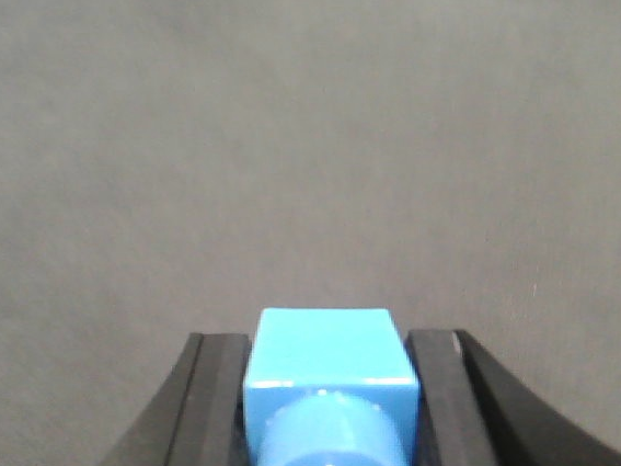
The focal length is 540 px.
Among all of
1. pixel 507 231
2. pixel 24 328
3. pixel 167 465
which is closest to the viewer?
pixel 167 465

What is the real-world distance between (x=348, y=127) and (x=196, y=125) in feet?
0.560

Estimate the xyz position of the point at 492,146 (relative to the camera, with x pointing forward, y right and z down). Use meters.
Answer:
(0.589, 0.199, -0.095)

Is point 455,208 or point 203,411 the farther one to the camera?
point 455,208

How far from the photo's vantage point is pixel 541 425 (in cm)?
8.2

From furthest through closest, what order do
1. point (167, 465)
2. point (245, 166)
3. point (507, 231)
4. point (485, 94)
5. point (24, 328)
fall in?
point (485, 94)
point (245, 166)
point (507, 231)
point (24, 328)
point (167, 465)

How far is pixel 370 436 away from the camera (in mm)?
87

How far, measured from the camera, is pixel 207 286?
0.477 metres

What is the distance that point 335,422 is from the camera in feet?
0.287

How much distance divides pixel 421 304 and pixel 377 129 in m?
0.229

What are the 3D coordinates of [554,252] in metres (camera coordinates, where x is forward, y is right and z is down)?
(0.498, 0.226, 0.018)

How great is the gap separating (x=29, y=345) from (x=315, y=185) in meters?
0.289

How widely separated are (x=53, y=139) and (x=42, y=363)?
26.9 cm

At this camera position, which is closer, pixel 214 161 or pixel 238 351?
pixel 238 351

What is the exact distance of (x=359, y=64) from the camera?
0.685 m

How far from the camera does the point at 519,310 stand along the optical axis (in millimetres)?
458

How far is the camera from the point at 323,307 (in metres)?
0.463

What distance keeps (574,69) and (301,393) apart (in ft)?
2.327

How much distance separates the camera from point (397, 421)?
9.4 centimetres

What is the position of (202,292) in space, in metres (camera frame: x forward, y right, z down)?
(0.474, -0.094, 0.051)

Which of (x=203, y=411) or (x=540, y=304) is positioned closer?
(x=203, y=411)

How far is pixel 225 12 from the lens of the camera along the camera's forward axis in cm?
75.8

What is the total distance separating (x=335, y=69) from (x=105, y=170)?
0.989 feet
